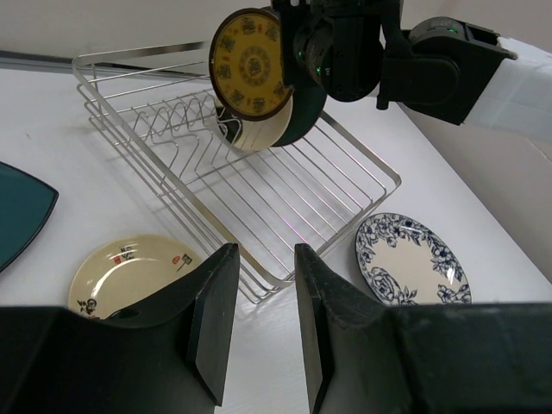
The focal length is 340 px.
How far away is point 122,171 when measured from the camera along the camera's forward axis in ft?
1.569

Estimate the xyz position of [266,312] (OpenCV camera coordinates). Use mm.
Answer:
(-15, 127, 424)

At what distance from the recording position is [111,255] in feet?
1.282

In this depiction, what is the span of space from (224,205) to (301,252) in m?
0.391

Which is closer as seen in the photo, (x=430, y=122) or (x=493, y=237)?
(x=493, y=237)

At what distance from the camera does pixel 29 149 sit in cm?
44.5

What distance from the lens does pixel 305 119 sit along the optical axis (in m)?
0.518

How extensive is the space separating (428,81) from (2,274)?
435mm

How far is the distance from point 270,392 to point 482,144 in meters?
0.758

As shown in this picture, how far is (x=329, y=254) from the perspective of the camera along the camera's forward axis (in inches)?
20.48

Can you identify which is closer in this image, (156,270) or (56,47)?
(156,270)

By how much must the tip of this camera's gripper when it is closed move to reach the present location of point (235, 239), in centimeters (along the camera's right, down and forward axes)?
(-3.7, 1.2, 19.4)

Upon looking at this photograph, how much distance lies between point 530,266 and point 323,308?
0.810 meters

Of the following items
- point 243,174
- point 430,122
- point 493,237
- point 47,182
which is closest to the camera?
point 47,182

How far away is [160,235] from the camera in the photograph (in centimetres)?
42.2

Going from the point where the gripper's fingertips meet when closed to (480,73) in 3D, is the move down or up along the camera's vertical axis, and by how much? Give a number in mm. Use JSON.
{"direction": "up", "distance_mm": 114}

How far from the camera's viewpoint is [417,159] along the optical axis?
0.796 meters

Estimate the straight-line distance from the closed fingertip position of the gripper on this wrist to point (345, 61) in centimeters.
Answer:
18.6

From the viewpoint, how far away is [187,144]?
1.837ft

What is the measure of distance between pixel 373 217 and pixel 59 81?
22.23 inches

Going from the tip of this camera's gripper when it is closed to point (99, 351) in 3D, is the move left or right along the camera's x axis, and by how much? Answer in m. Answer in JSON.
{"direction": "left", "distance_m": 0.017}

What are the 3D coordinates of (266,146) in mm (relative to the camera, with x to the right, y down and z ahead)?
(-19, -107, 552)

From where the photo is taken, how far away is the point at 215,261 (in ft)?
0.384

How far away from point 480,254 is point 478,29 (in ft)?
1.703

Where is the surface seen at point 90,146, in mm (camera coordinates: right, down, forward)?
(-272, -95, 483)

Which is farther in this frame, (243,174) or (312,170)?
(312,170)

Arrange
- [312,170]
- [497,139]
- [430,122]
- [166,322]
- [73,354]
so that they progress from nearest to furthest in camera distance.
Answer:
[73,354]
[166,322]
[312,170]
[497,139]
[430,122]
